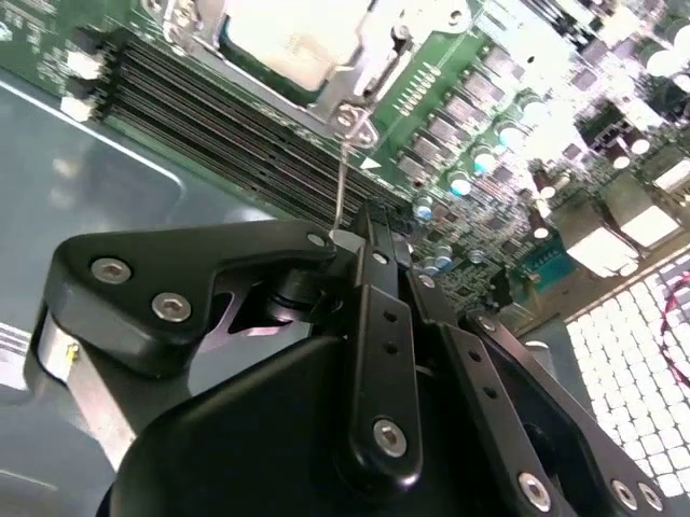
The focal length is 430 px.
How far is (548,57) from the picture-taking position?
15.3 centimetres

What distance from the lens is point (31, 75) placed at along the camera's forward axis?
0.595 ft

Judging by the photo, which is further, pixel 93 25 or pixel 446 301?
pixel 93 25

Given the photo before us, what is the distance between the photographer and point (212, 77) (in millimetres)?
171

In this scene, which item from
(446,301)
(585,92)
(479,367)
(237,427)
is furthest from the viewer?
(585,92)

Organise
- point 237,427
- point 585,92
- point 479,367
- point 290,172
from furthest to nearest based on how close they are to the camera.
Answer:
point 290,172 > point 585,92 > point 479,367 > point 237,427

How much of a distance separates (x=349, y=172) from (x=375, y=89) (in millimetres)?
41

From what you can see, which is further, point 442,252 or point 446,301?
point 442,252

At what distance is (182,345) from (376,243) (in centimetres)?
7.4

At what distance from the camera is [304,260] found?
10.4cm

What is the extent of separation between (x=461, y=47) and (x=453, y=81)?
12 millimetres

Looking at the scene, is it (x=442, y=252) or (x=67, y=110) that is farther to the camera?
(x=442, y=252)

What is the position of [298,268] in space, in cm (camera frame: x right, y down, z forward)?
(-1.1, 0.3, 10.6)

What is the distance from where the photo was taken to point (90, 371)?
6.8 centimetres

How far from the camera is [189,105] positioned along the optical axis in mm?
180

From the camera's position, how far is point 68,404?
7.7 centimetres

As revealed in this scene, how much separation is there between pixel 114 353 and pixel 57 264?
17mm

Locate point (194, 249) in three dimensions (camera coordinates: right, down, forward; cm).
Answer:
(-3.0, -0.1, 8.7)

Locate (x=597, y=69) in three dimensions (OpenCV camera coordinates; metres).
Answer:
(0.092, -0.068, 0.153)

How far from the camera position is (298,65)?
158mm

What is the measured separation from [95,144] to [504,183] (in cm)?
18.1

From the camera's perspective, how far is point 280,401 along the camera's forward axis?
2.70 inches

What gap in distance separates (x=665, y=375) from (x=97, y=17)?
244 mm
